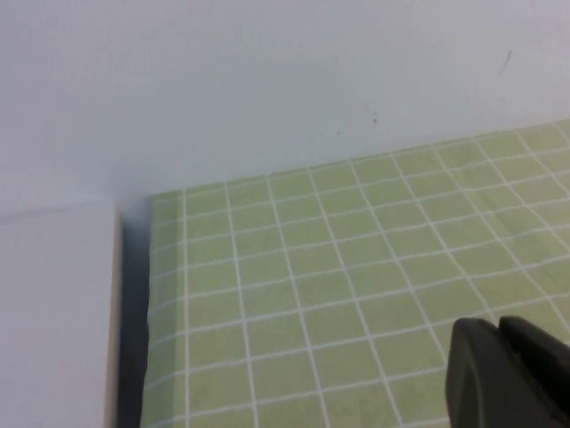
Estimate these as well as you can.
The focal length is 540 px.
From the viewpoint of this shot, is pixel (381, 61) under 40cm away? No.
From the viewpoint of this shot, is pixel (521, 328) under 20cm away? Yes.
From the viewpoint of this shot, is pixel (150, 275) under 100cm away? Yes.
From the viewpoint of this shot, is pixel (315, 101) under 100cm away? Yes.
